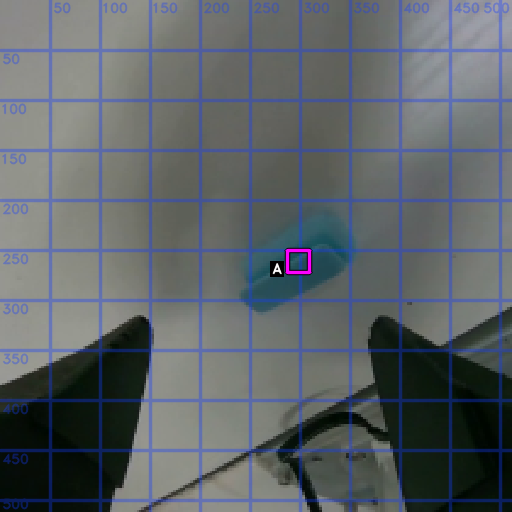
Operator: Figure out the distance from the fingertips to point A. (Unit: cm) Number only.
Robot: 3
